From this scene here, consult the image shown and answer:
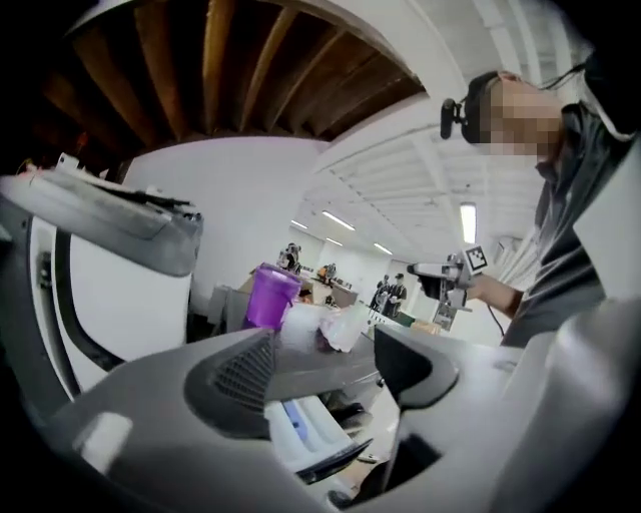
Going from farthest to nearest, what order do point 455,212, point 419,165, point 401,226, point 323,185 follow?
1. point 401,226
2. point 323,185
3. point 455,212
4. point 419,165

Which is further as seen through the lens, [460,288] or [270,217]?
[270,217]

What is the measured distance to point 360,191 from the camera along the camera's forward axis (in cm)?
269.9

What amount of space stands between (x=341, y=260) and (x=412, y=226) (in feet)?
14.268

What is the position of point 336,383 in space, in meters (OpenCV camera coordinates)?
(0.032, 0.310, 0.296)

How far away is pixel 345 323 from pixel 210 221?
1.352 metres

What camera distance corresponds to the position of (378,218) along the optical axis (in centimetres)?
343.5

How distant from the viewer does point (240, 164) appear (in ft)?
3.868

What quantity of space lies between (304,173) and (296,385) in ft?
5.840

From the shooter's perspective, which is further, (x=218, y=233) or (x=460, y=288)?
(x=218, y=233)

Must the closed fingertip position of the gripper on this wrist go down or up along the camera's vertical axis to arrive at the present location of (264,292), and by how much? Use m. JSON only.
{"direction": "down", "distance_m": 0.061}

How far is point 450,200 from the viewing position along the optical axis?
1.567 meters

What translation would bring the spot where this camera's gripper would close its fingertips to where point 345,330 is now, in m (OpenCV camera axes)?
(0.066, 0.202, 0.362)

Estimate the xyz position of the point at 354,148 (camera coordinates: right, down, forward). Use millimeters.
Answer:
(340, -1150, 1437)

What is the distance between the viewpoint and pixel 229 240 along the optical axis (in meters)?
1.270

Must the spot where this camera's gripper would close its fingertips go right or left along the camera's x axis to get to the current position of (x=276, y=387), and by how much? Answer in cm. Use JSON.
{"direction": "left", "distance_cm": 9.8}

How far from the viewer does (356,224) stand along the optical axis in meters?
4.432

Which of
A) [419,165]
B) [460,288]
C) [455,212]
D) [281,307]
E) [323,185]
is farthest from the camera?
[323,185]

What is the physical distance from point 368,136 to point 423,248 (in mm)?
3947

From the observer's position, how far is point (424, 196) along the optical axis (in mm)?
1913

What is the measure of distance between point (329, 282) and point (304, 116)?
6190mm

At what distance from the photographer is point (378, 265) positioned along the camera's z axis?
6.347 m

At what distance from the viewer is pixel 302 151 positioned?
1.493 meters

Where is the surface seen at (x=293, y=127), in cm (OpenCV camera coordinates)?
(-28.8, -126.2, 123.6)

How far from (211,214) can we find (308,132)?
1.327 meters

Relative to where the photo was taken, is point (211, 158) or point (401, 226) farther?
point (401, 226)

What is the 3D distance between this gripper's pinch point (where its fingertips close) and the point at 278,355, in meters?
0.325
